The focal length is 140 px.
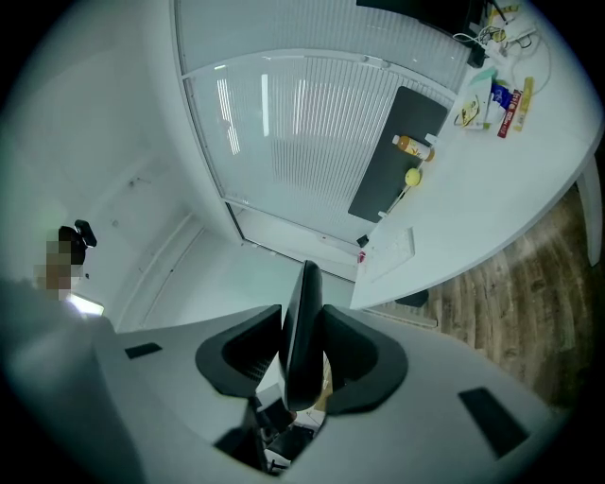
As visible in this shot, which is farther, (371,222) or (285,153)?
(371,222)

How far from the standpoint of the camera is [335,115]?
1.640 ft

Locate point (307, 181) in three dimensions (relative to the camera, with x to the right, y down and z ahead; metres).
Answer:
(0.032, -0.363, 0.868)

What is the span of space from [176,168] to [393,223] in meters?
2.207

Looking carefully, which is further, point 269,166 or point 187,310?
point 187,310

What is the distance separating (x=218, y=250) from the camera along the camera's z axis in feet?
7.205

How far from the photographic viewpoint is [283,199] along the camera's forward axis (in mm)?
1110

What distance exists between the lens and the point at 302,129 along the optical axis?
0.607 meters

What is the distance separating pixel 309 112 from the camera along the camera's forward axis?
0.527 metres

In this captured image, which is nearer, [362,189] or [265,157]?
[362,189]

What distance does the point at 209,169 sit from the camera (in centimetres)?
107.8

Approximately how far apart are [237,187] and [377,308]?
4.811 ft

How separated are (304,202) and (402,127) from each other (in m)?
0.757

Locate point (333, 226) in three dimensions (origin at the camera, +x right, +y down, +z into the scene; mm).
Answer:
(247, -95, 1135)

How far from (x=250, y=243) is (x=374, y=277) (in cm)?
196.6

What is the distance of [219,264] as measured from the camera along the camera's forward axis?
207.1 centimetres

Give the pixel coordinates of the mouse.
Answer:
(301, 326)

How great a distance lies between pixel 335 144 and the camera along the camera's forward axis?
61.4 centimetres
